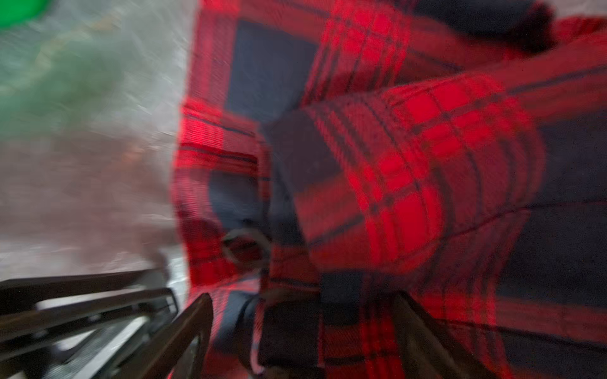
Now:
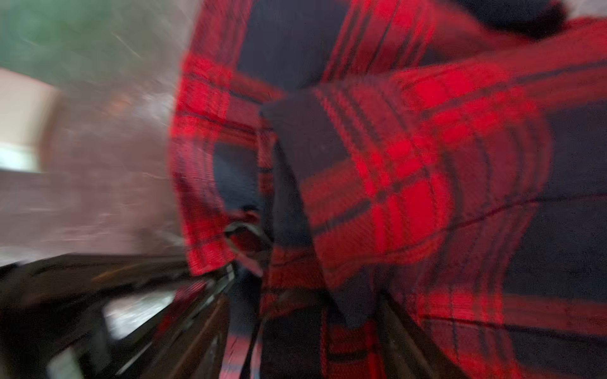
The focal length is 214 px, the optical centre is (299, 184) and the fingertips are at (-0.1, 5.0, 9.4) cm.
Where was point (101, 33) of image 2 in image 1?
[115, 93]
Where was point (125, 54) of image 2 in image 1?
[135, 110]
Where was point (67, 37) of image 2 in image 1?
[88, 98]
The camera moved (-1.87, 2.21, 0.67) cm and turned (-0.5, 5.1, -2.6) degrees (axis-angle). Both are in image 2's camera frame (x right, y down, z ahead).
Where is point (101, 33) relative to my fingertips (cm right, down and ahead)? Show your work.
In image 1: (115, 93)
Lens distortion: small
Corrected for the turn = (115, 93) rotated by (0.5, -5.1, 2.6) degrees = (83, 73)
Parallax in y = 73 - 33 = 40 px
Pixels from centre = 73 - 184 = -111 px
Depth = (focal length * move down - pixels from centre * move ahead) / parallax = (214 * 2.21 - (-111) * 0.67) / 40 = (472.94 - (-74.37)) / 40 = 547.31 / 40 = 13.7 cm
Right of the camera ≈ -12.8 cm
Down from the camera ≈ -9.1 cm
From the fingertips = (right, down, depth) - fingertips = (-12.8, -9.1, 13.7) - (-0.1, 5.0, 9.4) = (-12.7, -14.1, 4.3) cm
Between the fingers? no
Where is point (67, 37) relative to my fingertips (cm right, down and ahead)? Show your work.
In image 1: (88, 98)
Lens distortion: small
Corrected for the turn = (88, 98) rotated by (0.5, -5.1, 2.6) degrees = (51, 76)
Parallax in y = 76 - 37 = 39 px
Pixels from centre = 76 - 184 = -108 px
Depth = (focal length * move down - pixels from centre * move ahead) / parallax = (214 * 2.21 - (-108) * 0.67) / 39 = (472.94 - (-72.36)) / 39 = 545.3 / 39 = 14.0 cm
Right of the camera ≈ -15.3 cm
Down from the camera ≈ -9.1 cm
From the fingertips = (right, down, depth) - fingertips = (-15.3, -9.1, 14.0) - (-0.1, 5.0, 9.4) = (-15.2, -14.1, 4.6) cm
Between the fingers? no
